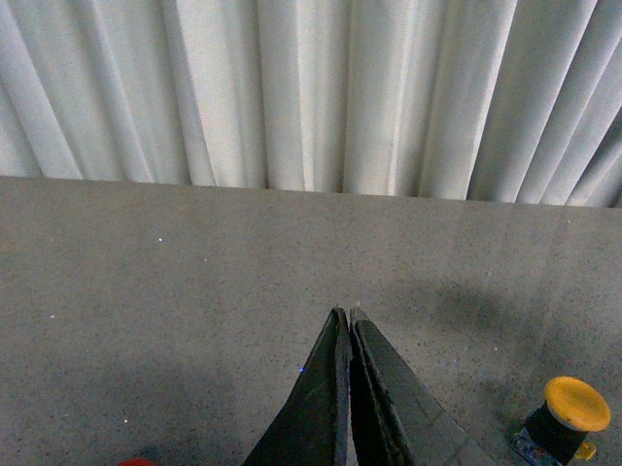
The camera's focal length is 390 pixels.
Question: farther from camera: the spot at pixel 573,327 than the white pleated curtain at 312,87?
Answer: no

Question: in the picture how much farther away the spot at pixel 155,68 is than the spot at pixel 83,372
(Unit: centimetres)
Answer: 22.6 cm

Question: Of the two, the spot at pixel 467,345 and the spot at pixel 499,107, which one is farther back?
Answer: the spot at pixel 499,107

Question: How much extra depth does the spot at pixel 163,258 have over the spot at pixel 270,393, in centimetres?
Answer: 17.1 cm

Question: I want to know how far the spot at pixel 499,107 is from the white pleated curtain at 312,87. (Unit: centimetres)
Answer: 28.2 cm

